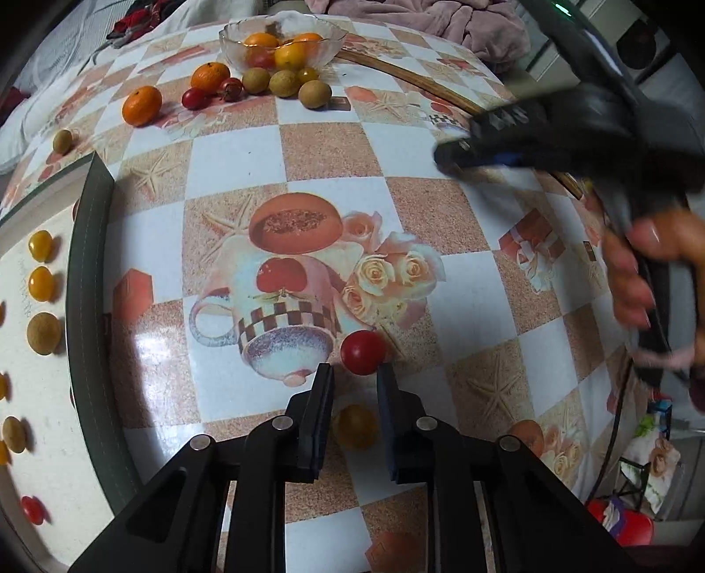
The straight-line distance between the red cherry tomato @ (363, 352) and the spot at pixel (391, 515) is 0.094 meters.
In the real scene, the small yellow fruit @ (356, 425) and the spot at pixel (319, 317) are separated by 0.056 meters, point to point.
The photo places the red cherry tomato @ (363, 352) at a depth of 0.124 meters.
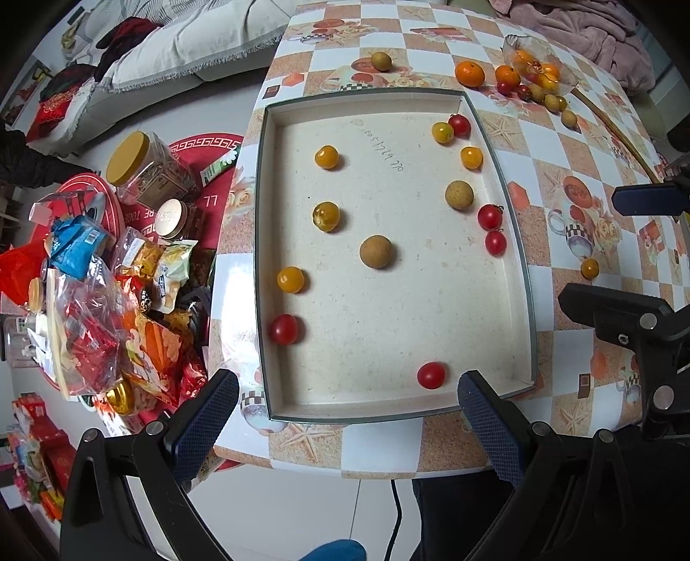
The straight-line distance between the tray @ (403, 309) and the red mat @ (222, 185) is 0.453 meters.
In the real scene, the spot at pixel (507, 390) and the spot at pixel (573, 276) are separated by 0.147 meters, point to point.
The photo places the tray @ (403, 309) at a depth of 0.210 meters.
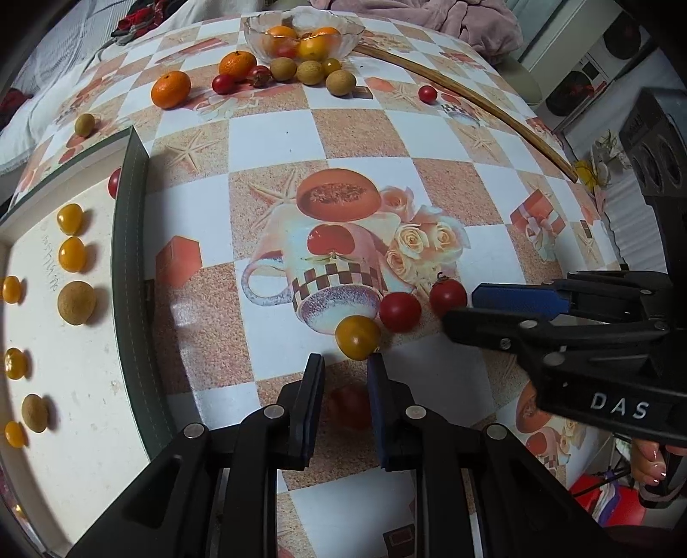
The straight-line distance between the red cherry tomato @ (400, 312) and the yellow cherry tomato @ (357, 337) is 0.026 meters.
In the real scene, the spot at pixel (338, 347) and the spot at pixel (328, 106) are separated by 0.192 meters, point to point.
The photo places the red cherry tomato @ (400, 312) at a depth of 0.128 meters.
